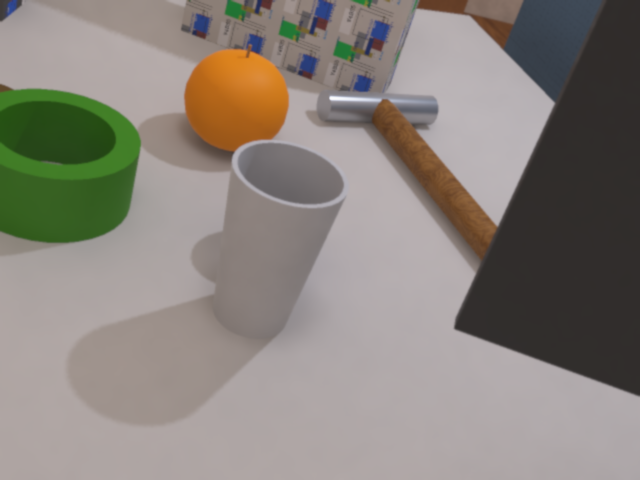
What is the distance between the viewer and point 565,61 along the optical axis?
1.074 meters

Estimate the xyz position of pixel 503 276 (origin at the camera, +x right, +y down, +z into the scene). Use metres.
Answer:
(0.075, 0.015, 0.378)

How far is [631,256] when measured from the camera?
360 mm

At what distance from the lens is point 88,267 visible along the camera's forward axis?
563 millimetres

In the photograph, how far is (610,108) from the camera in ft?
1.088

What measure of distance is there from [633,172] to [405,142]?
427 mm

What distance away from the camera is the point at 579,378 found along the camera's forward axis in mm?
604

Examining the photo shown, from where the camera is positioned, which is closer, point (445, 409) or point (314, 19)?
point (445, 409)

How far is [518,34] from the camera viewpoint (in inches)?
45.59

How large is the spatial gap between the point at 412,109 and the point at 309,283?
271mm

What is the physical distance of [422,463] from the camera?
1.660 feet

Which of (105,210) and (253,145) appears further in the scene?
(105,210)

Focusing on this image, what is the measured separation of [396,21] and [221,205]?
0.870ft

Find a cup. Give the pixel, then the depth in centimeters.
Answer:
(273, 232), 49.6 centimeters

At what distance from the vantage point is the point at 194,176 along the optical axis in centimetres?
67.5

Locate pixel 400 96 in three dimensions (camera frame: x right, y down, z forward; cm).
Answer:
(7.2, -12.7, 81.9)

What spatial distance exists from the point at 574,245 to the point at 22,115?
39.4cm

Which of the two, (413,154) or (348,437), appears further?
(413,154)
